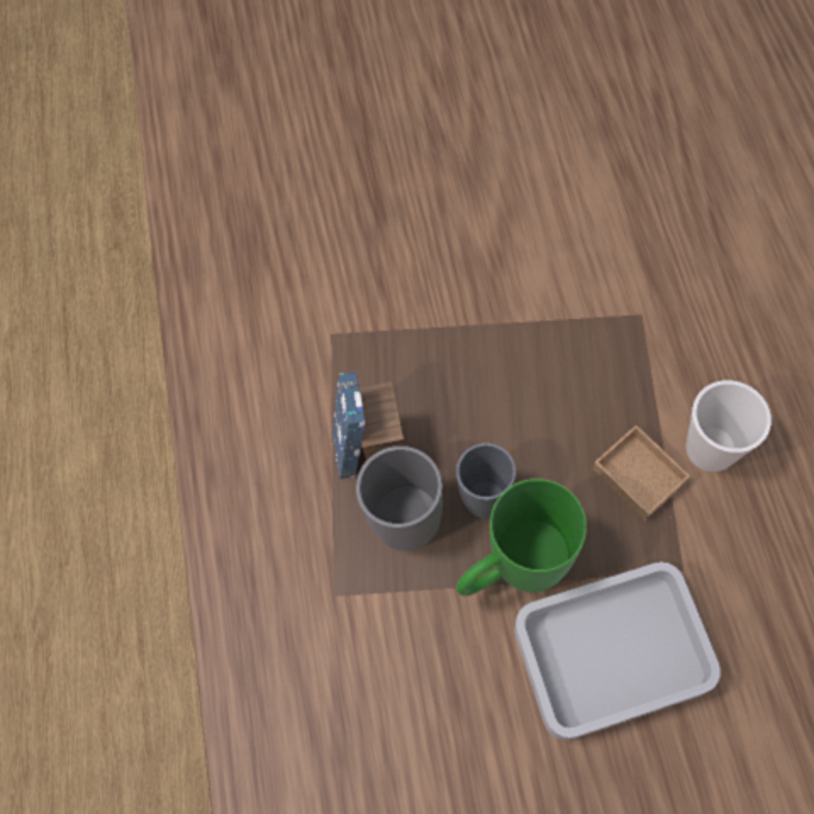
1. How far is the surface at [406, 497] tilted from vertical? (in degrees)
89 degrees
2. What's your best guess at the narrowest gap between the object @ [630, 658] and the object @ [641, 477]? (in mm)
46 mm
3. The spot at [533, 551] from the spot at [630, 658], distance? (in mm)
120 mm
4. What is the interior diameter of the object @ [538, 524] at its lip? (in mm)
72 mm
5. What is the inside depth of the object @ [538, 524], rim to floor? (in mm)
92 mm
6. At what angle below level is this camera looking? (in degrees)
66 degrees
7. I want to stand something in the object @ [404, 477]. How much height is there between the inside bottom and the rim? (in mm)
83 mm
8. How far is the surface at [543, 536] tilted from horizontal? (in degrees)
0 degrees
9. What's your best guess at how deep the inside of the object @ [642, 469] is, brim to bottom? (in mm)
16 mm
